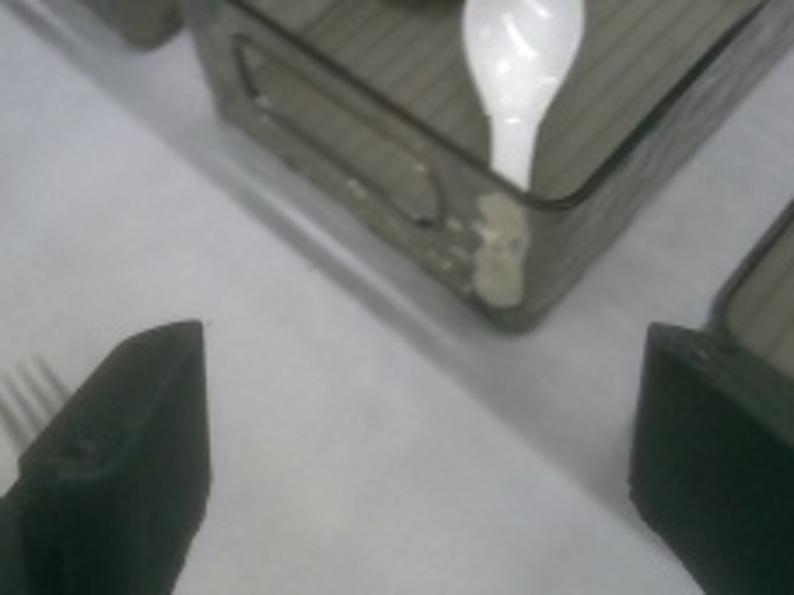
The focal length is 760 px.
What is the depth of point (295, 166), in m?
0.269
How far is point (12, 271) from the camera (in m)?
0.270
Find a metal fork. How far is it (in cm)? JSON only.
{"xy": [26, 393], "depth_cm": 25.0}
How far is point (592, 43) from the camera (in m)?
0.291
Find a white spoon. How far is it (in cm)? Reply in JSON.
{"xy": [526, 1], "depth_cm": 27.6}
